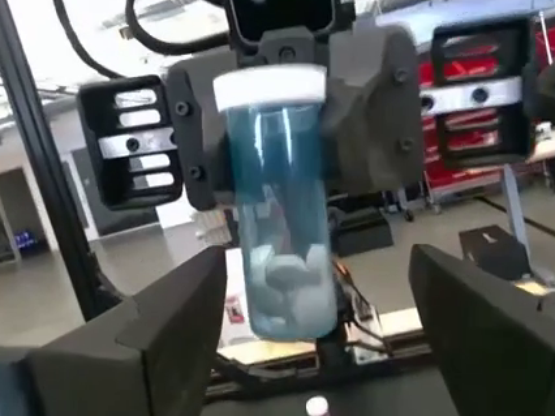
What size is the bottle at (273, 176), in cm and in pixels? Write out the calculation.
Real size ≈ 7.0 cm
Edge pixels: (268, 65), (282, 340)
Size in pixels = √((282 − 268)² + (340 − 65)²) = 275 px
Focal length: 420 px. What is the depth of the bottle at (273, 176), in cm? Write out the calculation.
Distance from the camera = focal length × real size / size in pixels = 420 × 7.0 / 275 = 10.7 cm
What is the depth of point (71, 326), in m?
3.629
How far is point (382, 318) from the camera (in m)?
0.804
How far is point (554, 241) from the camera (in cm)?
296.8
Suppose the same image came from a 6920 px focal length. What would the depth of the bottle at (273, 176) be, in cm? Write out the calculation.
Distance from the camera = focal length × real size / size in pixels = 6920 × 7.0 / 275 = 176.1 cm
